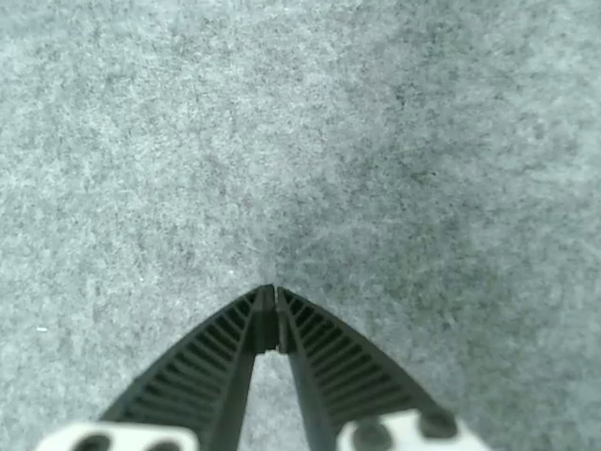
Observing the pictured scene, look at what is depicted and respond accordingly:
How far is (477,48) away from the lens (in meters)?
0.149

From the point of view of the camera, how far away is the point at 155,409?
0.267 feet

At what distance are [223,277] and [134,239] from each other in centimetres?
3.6

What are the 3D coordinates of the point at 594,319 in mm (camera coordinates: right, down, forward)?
(98, 31, 140)

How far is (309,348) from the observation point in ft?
0.334

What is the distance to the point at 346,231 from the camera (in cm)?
14.8

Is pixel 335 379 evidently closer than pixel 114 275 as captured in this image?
Yes

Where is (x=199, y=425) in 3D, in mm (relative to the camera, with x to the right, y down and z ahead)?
(-18, 36, 78)

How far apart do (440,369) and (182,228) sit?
0.102m

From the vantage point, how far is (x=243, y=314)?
0.398ft

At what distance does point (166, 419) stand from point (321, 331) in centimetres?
4.3

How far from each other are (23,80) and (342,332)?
0.153 m

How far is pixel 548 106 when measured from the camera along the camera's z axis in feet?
0.477

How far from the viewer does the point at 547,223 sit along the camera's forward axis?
0.143 meters

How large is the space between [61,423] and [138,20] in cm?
15.0

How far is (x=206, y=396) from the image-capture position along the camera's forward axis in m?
0.086

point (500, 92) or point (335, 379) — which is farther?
point (500, 92)

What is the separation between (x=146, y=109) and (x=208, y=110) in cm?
2.4

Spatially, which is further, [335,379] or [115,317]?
[115,317]

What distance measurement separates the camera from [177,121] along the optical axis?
156mm

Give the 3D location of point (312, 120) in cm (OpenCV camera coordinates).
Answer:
(0.5, -3.8, 15.2)
